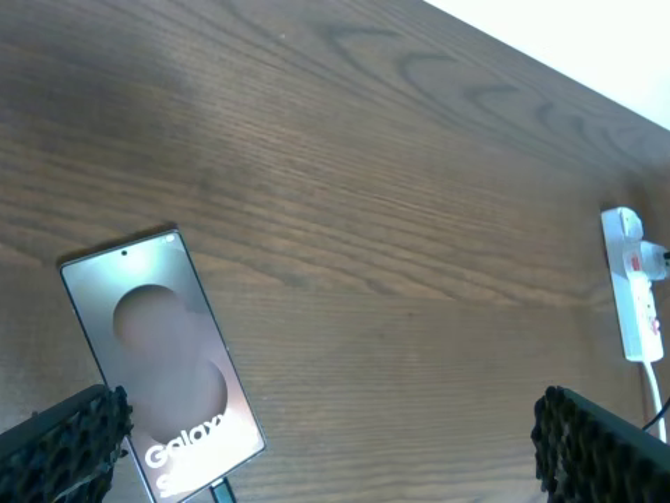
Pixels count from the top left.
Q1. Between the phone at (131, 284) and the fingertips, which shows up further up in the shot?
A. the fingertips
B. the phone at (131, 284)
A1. B

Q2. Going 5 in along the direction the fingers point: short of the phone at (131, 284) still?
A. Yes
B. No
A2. A

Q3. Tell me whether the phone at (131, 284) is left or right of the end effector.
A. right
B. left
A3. B

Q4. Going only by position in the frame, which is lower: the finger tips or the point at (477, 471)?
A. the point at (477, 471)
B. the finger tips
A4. A

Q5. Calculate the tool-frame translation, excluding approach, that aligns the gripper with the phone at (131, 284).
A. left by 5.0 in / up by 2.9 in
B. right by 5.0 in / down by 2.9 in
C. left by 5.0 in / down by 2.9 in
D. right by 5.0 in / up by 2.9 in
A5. C

